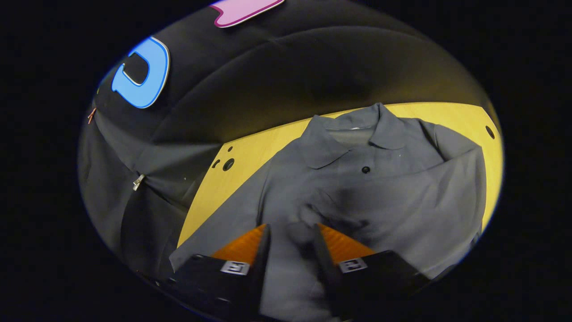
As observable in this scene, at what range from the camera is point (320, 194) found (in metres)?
0.222

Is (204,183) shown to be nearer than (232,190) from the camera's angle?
No

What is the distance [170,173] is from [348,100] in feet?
2.519

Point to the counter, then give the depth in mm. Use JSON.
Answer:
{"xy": [232, 152], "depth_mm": 483}

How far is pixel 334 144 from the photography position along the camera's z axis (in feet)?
0.889

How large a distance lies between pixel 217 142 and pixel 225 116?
218mm

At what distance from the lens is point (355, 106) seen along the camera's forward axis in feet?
0.976

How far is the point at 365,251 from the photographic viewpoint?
7.2 cm

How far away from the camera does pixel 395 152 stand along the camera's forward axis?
7.91 inches

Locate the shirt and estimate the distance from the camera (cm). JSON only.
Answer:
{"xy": [357, 188], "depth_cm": 19.9}

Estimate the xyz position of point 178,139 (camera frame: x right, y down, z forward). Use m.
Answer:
(-0.452, -0.117, 0.459)

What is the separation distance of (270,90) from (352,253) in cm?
32.6

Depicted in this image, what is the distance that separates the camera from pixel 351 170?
0.732 feet

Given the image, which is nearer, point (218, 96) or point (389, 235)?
point (389, 235)

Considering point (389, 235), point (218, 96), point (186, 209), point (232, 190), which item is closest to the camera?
point (389, 235)

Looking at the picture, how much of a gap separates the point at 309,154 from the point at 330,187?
0.095m

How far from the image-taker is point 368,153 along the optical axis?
22.8cm

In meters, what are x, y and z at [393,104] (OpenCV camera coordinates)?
(0.271, -0.173, 0.260)

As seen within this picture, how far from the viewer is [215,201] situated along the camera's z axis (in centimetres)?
36.4
